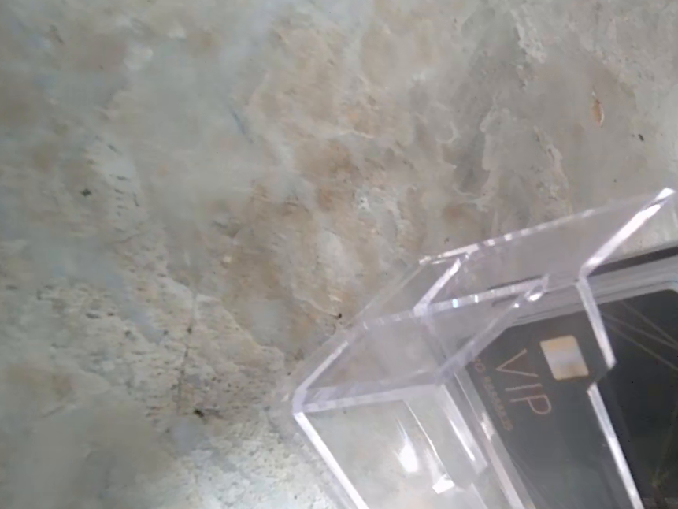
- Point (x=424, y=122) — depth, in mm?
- Roughly 153 millimetres from the viewpoint.
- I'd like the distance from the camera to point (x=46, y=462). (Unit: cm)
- 10 centimetres, roughly.
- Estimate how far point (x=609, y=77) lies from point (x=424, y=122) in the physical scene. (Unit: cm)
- It comes to 10 centimetres.
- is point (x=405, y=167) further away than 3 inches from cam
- yes
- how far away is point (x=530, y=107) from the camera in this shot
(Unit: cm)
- About 18 centimetres.
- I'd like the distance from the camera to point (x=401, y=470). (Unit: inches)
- Approximately 6 inches.
